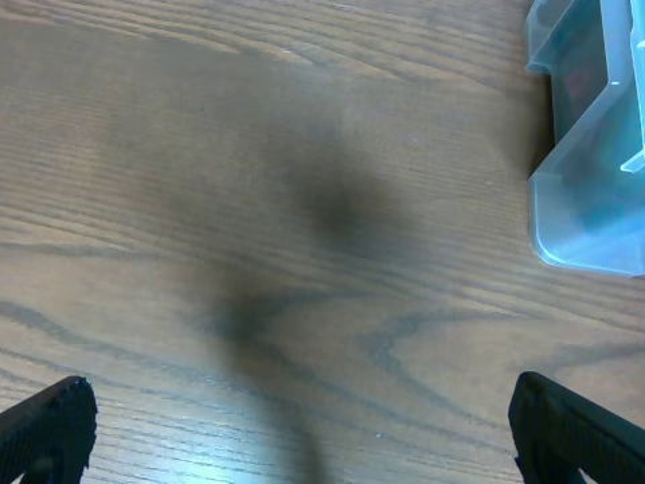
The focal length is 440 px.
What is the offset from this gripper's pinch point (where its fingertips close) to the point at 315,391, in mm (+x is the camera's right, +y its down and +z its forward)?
(2, 61, 182)

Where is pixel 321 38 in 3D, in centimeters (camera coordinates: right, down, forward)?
(-0.1, -17.1, 36.7)

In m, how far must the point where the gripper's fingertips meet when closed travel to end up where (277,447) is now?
0.193

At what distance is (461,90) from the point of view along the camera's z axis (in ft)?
1.196

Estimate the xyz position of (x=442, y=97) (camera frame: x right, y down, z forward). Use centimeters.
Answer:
(9.7, -11.7, 36.0)

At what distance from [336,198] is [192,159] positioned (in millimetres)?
110

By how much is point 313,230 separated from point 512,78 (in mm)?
218

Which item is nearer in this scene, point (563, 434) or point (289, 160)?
point (563, 434)

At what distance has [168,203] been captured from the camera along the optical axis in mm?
306

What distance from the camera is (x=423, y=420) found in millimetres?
278

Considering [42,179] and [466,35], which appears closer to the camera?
[42,179]

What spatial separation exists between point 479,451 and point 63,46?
427 millimetres

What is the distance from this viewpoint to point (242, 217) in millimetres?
309

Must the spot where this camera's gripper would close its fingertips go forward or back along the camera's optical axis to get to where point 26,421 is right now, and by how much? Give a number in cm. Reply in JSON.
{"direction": "back", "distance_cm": 2.3}

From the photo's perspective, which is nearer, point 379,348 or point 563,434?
point 563,434

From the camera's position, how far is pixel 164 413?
0.262 m

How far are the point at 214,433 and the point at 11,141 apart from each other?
0.845 feet

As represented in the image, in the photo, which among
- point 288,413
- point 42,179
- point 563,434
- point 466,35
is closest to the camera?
point 563,434

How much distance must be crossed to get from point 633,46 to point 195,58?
0.951 feet

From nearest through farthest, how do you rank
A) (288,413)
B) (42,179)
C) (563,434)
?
(563,434)
(288,413)
(42,179)

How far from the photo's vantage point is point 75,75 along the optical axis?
1.087ft

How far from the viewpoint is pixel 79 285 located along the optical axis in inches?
11.05

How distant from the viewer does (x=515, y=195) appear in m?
0.338

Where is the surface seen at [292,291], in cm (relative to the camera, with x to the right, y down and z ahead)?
(-2.1, 3.3, 29.6)

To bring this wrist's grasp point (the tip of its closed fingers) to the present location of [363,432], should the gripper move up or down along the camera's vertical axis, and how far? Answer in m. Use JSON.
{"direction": "down", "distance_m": 0.084}

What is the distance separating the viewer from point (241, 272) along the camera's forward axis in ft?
0.971

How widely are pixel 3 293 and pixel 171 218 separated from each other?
120 mm
